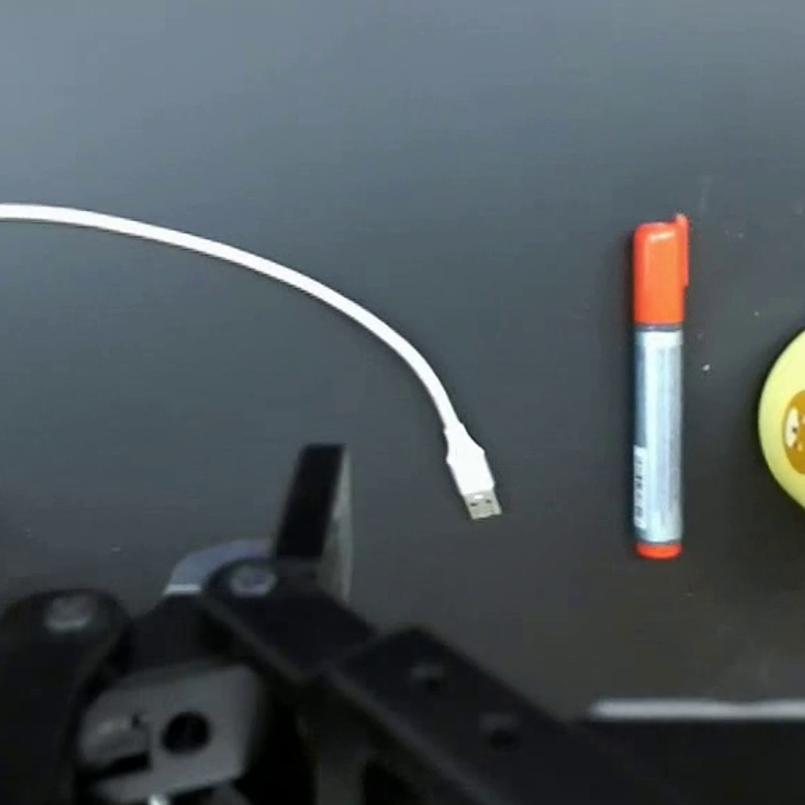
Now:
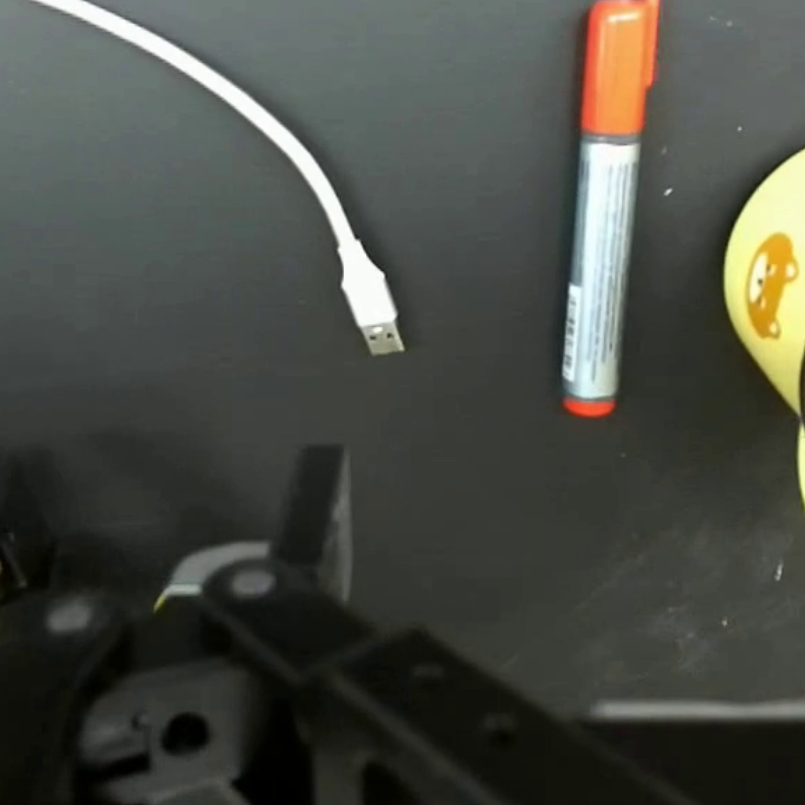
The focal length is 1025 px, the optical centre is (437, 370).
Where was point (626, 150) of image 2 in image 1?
[672, 335]
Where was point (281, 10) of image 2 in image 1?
[396, 248]
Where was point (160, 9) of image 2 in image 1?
[301, 253]
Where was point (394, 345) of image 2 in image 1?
[492, 510]
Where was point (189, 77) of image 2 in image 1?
[323, 304]
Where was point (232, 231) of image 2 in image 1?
[357, 424]
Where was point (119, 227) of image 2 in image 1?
[264, 427]
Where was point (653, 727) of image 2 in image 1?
on the gripper
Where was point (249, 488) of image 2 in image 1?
hidden
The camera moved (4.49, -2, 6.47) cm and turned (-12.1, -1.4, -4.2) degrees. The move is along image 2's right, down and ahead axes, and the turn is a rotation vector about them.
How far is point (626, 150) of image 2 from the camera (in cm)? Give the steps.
Match in image 1: (672, 335)
Lens distortion: small
Without the rotation = (672, 335) rotated by (12.1, 1.4, 4.2) degrees = (716, 132)
Disparity in x = 716 − 626 = 90 px
Pixels from centre = 716 − 437 = 279 px
Depth = (focal length × move right − pixels from centre × move ahead) ÷ disparity = (1025 × 4.49 − 279 × 6.47) ÷ 90 = (4602.25 − 1805.13) ÷ 90 = 2797.12 ÷ 90 = 31.1 cm
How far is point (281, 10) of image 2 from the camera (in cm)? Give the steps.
Match in image 1: (396, 248)
Lens distortion: small
Without the rotation = (396, 248) rotated by (12.1, 1.4, 4.2) degrees = (437, 18)
Disparity in x = 437 − 281 = 156 px
Pixels from centre = 437 − 437 = 0 px
Depth = (focal length × move right − pixels from centre × move ahead) ÷ disparity = (1025 × 4.49 − 0 × 6.47) ÷ 156 = (4602.25 − 0) ÷ 156 = 4602.25 ÷ 156 = 29.5 cm
